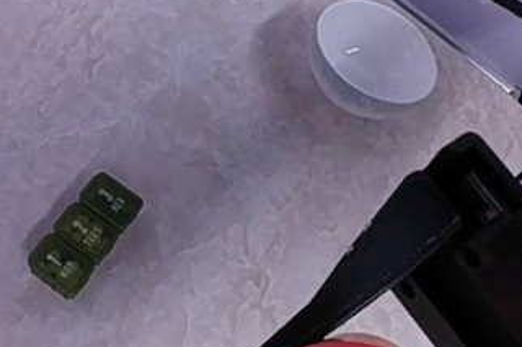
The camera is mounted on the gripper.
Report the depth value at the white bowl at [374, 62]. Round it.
It's roughly 53 cm from the lens.
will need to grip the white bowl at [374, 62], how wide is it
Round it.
Roughly 12 cm.
